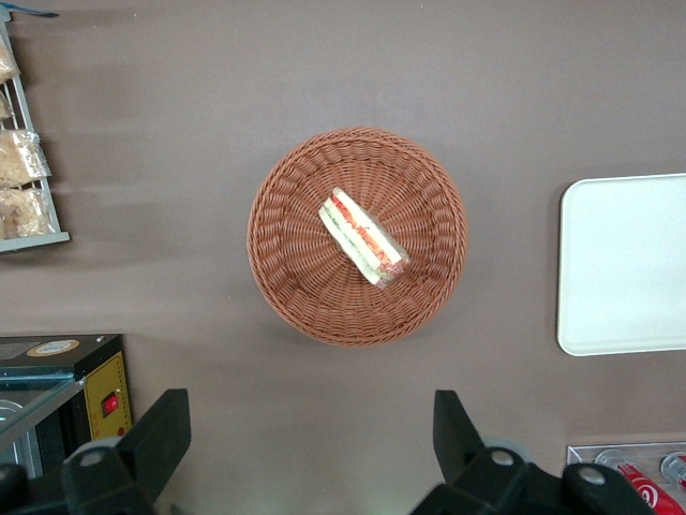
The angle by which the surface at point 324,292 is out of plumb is 86 degrees.
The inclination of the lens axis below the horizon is 81 degrees.
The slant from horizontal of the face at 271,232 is 56 degrees.
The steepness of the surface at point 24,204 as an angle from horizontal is 16 degrees.
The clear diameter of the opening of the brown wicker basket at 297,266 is 27.5cm.
